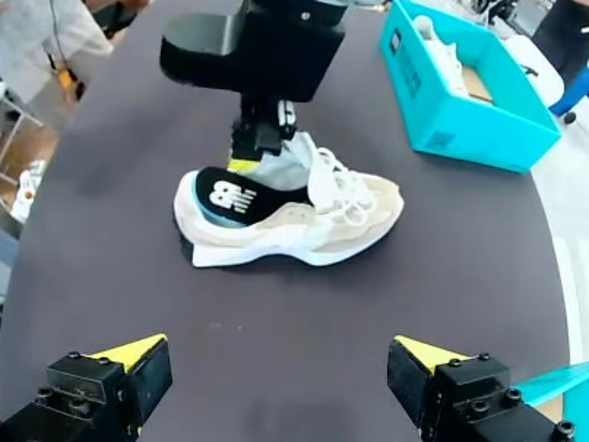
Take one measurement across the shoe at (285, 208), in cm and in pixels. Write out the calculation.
Actual size ≈ 24.1 cm
Opposite edges: (191, 243), (375, 176)
Apparent size = √((375 - 191)² + (243 - 176)²) = 196 px
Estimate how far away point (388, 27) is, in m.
0.564
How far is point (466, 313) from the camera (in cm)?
37.9
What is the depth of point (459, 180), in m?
0.477
